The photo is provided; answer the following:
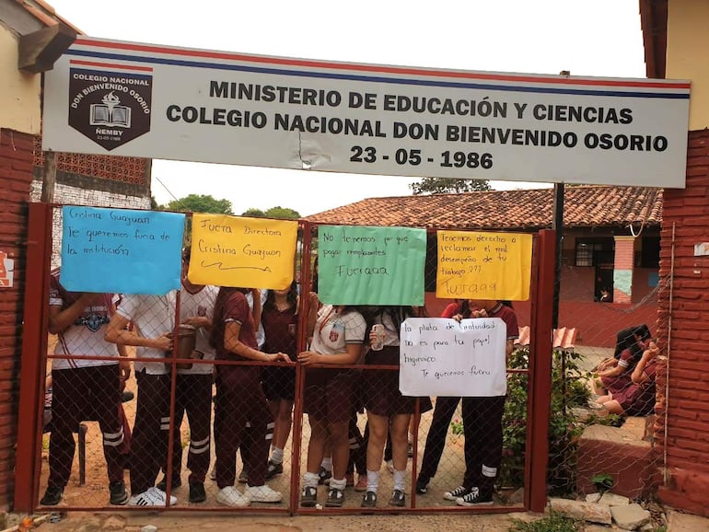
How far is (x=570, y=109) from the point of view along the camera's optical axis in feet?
14.8

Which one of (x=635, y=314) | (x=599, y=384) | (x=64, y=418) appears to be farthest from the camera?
(x=635, y=314)

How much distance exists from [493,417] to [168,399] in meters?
2.39

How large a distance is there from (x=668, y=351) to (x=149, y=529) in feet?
13.0

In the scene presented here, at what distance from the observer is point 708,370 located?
4.18m

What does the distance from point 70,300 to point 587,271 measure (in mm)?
16553

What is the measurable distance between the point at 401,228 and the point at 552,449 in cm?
216

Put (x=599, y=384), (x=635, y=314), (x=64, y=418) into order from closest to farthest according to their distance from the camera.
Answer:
(x=64, y=418), (x=599, y=384), (x=635, y=314)

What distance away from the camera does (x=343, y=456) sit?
13.9 ft

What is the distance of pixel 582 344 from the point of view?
15891 mm

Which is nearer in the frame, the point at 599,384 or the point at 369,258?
the point at 369,258

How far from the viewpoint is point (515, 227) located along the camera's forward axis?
17.7 meters

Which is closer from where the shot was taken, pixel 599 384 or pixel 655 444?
pixel 655 444

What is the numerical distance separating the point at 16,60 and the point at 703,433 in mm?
5574

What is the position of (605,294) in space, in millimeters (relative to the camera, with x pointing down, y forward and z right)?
(849, 17125, 7583)

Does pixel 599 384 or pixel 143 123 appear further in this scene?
pixel 599 384

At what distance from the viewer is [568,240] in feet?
58.9

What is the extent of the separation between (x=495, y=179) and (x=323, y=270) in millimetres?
1619

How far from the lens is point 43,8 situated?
435 centimetres

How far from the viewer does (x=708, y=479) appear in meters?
4.14

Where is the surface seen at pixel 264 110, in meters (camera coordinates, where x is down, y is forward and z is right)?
(-1.19, 4.33, -0.69)

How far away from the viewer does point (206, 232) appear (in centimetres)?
383

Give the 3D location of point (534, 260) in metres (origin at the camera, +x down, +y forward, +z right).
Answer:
(-0.04, 4.28, 1.36)
